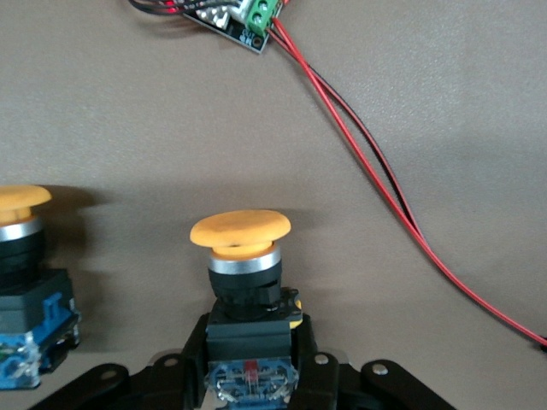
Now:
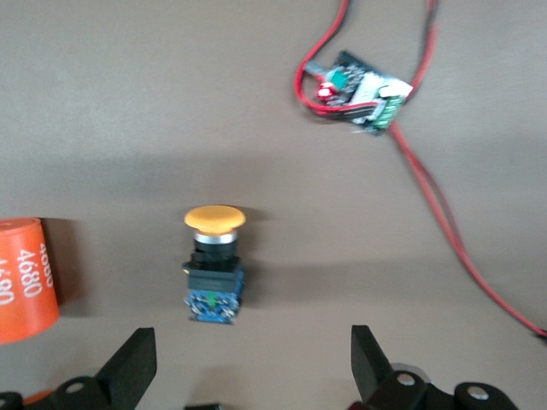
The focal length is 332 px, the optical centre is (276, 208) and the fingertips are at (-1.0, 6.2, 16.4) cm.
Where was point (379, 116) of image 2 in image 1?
[250, 9]
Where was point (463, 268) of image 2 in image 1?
[421, 255]
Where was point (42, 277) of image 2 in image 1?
out of view
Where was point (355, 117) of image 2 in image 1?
[212, 9]
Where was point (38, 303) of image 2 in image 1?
out of view
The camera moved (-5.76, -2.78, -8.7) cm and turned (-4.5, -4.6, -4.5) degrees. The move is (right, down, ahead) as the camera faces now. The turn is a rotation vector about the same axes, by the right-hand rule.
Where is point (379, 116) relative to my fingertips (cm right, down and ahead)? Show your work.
Match in image 1: (250, 9)
Lens distortion: small
With the camera's turn undone = (250, 9) rotated by (4.5, 4.6, 4.5) degrees = (294, -28)
Parallax in y = -28 - 116 = -144 px
Pixels from centre = -28 - 208 = -236 px
Depth = (focal length * move down - pixels from centre * move ahead) / parallax = (332 * (-2.78) - (-236) * (-8.7)) / (-144) = (-922.96 - 2053.2) / (-144) = -2976.16 / (-144) = 20.7 cm
Right of the camera = (x - centre x) * depth / focal length = (379 - 276) * 20.7 / 332 = 6.4 cm
Down from the camera = (y - centre y) * depth / focal length = (116 - 208) * 20.7 / 332 = -5.7 cm
From the fingertips = (right, down, depth) - fingertips = (6.4, -5.7, 20.7) - (-1.0, 6.2, 16.4) = (7.4, -11.9, 4.3) cm
Is that point where the fingertips would close? no
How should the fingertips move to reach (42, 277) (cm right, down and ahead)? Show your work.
Match in image 1: out of view, so can't triangulate
Depth: about 24.0 cm
Right of the camera: about -17.1 cm
Down from the camera: about 5.0 cm
From the fingertips = (right, down, depth) - fingertips = (-17.1, 5.0, 24.0) - (-1.0, 6.2, 16.4) = (-16.1, -1.2, 7.6) cm
Is that point where the fingertips would close? no
